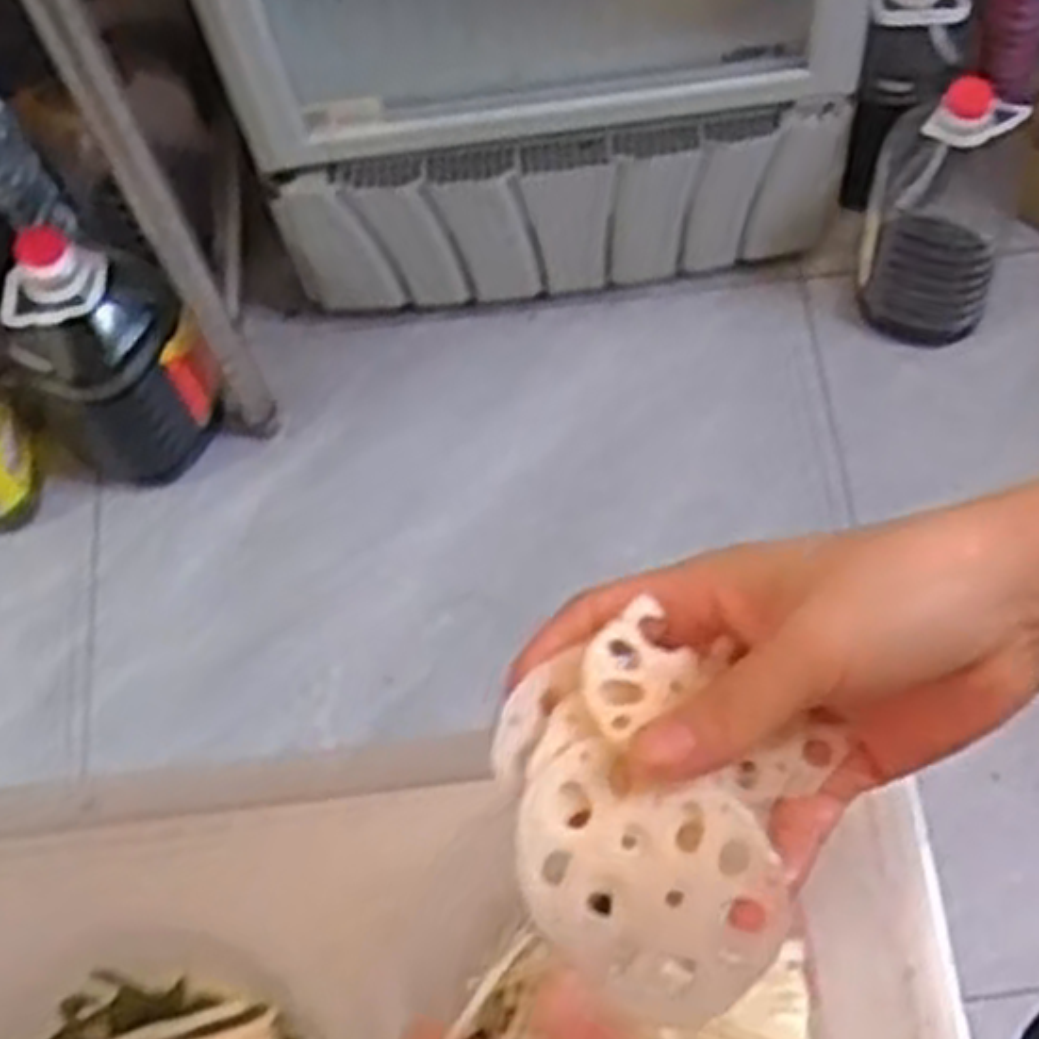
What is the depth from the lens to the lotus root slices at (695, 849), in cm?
40.6
